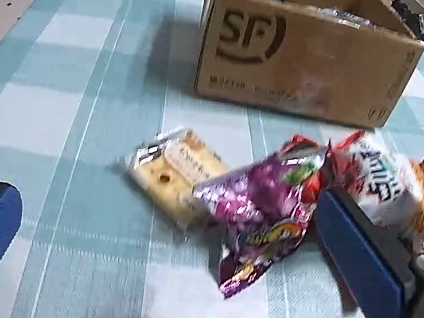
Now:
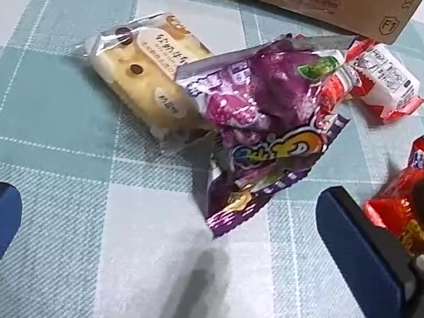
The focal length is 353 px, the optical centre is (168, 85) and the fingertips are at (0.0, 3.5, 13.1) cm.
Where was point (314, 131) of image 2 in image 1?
[293, 222]
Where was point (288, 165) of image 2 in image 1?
[279, 245]
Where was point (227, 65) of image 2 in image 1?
[230, 178]
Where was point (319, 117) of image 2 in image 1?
[298, 211]
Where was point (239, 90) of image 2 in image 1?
[240, 195]
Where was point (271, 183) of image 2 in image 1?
[269, 258]
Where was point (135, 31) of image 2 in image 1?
[163, 146]
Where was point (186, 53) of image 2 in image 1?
[202, 162]
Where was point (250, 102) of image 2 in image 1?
[247, 203]
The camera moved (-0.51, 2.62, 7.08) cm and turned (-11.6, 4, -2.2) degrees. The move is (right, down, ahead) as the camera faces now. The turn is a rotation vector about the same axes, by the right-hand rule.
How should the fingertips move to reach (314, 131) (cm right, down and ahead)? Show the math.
Match in image 1: (293, 222)
Lens distortion: too large to triangulate
Depth by eye ≈ 15.8 cm
Right of the camera ≈ 7.0 cm
Down from the camera ≈ 2.2 cm
From the fingertips = (right, down, depth) - fingertips = (7.0, 2.2, 15.8) - (0.0, 3.5, 13.1) = (7.0, -1.3, 2.7) cm
Is that point where the fingertips would close? no
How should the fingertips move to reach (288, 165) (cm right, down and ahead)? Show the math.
Match in image 1: (279, 245)
Lens distortion: too large to triangulate
Depth by eye ≈ 17.3 cm
Right of the camera ≈ 6.3 cm
Down from the camera ≈ 4.2 cm
From the fingertips = (right, down, depth) - fingertips = (6.3, 4.2, 17.3) - (0.0, 3.5, 13.1) = (6.3, 0.7, 4.2) cm
Is that point where the fingertips would close? no
